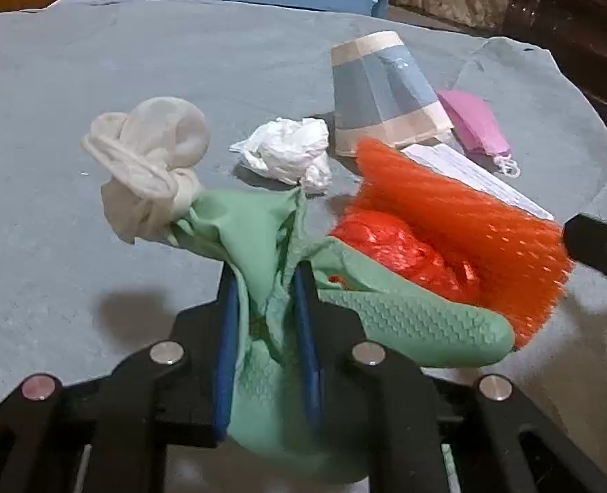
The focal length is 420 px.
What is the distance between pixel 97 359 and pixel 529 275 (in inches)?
8.15

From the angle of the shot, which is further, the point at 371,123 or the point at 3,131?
the point at 3,131

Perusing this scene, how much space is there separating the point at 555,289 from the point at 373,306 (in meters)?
0.104

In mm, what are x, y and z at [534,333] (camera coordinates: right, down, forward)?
(115, 48, 184)

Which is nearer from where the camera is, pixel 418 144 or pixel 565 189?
pixel 418 144

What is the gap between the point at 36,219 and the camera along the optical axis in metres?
0.238

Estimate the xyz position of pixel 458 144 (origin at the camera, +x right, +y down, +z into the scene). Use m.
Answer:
(0.124, -0.077, 0.309)

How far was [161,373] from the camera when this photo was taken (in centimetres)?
7.6

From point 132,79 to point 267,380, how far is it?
358 mm

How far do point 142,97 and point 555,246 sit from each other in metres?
0.339

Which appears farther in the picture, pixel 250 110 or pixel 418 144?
pixel 250 110

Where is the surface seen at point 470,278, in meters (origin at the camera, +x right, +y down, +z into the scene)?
(0.082, 0.018, 0.195)

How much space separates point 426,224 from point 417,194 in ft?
0.051

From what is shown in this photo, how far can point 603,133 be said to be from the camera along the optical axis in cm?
31.7

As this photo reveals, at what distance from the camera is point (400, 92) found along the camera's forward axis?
0.807 feet

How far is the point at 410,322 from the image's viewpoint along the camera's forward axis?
0.424ft

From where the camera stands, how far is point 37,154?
28.0cm

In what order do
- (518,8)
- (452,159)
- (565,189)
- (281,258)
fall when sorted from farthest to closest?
(518,8) → (565,189) → (452,159) → (281,258)

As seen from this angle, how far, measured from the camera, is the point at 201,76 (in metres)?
0.364

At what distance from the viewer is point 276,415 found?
0.316ft

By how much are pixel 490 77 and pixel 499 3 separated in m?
1.905

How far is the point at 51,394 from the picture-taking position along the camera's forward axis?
6.4 cm

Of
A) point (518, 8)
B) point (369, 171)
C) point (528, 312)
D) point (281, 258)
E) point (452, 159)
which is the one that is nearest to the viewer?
point (281, 258)
